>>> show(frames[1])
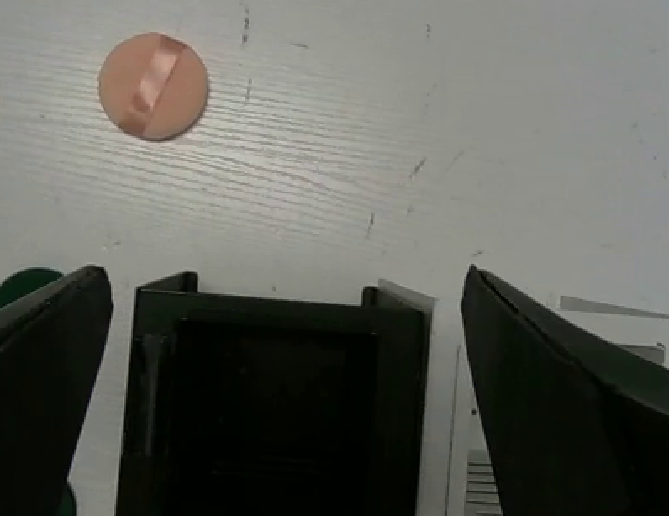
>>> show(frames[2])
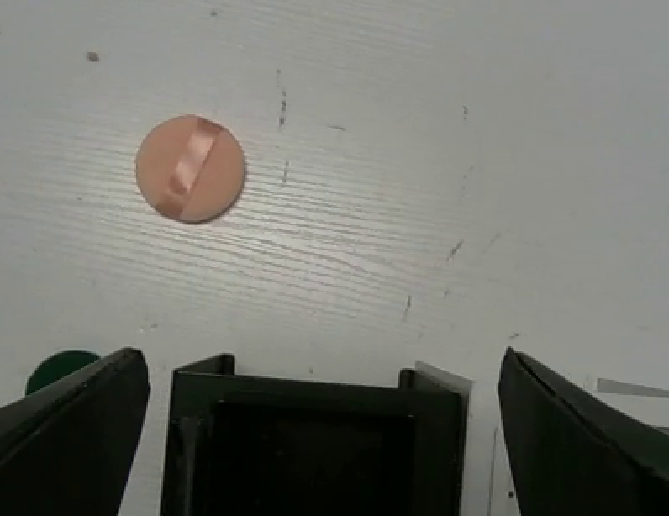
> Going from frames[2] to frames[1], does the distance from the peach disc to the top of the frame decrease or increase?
Decrease
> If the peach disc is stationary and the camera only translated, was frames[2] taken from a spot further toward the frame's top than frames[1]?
Yes
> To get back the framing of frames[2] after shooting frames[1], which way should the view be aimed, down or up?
Up
